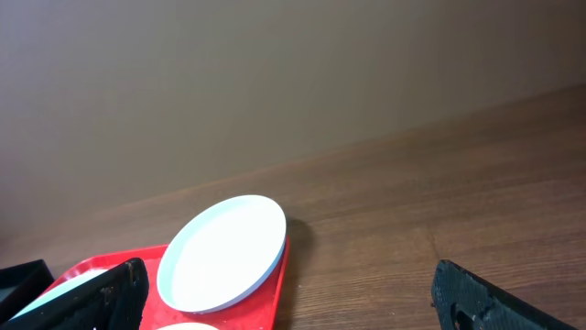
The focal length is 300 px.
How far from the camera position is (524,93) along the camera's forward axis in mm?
545

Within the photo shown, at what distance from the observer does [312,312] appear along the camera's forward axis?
0.295 metres

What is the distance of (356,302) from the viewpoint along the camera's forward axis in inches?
11.39

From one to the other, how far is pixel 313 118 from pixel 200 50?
25.0 cm

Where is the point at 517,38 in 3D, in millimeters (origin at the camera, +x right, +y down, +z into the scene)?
(392, -217, 507)

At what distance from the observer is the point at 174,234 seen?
1.702 ft

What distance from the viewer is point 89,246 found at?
22.94 inches

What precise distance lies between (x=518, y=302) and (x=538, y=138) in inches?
18.82

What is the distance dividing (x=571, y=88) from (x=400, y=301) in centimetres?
53.6

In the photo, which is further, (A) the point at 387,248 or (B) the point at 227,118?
(B) the point at 227,118

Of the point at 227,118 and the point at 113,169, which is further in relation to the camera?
the point at 113,169

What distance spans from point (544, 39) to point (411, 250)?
468mm

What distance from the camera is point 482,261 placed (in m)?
0.283

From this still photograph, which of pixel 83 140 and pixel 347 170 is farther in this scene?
pixel 83 140

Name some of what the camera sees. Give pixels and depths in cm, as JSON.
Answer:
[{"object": "tray", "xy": [266, 313], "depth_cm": 30.8}]

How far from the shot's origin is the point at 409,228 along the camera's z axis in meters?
0.352

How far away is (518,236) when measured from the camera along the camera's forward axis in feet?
0.968

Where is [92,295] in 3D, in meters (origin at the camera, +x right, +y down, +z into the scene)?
(-0.047, 0.031, 0.069)
